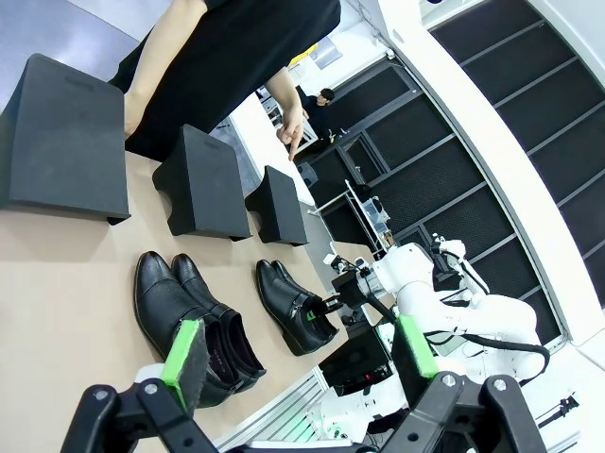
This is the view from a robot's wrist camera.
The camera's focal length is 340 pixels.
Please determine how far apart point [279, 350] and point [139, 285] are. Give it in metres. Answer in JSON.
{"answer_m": 0.40}
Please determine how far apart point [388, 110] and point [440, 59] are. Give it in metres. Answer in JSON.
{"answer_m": 1.07}
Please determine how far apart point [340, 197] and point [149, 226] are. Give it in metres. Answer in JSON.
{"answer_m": 4.43}
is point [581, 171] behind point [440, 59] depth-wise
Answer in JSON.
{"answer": false}
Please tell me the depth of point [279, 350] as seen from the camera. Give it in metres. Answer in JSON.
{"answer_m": 0.78}
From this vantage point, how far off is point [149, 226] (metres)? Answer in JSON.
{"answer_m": 0.62}
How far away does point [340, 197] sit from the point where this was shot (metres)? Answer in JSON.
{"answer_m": 4.94}
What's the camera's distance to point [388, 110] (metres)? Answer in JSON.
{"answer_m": 4.58}
